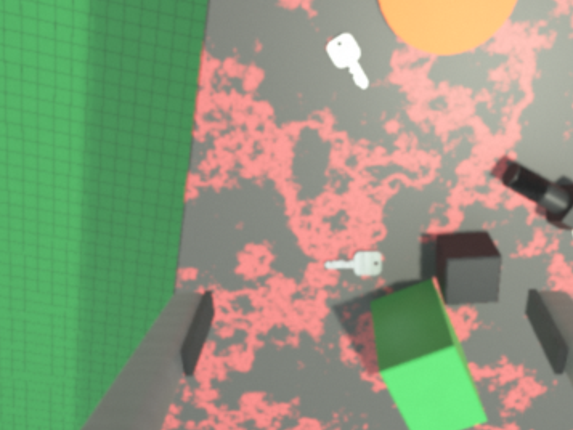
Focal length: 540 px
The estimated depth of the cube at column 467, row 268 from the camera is 15.0 inches.
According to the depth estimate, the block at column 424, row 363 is 14.4 inches from the camera.
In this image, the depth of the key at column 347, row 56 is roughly 14.1 inches.
